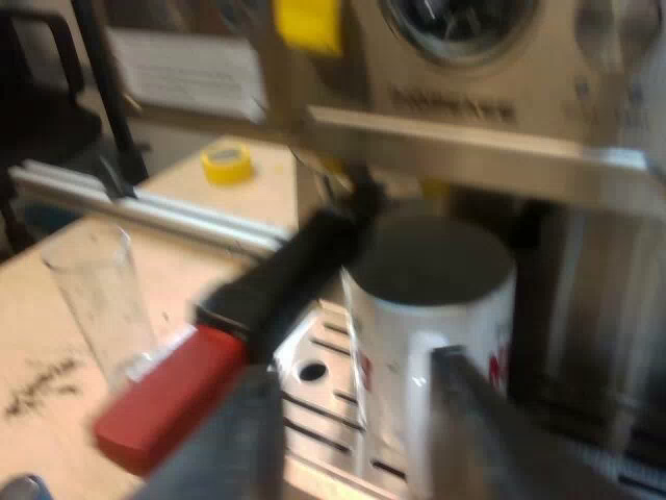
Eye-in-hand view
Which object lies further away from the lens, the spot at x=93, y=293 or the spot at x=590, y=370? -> the spot at x=93, y=293
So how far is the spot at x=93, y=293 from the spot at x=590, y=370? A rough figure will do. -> about 30 centimetres
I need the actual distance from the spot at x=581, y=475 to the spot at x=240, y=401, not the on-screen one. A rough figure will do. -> about 5 centimetres
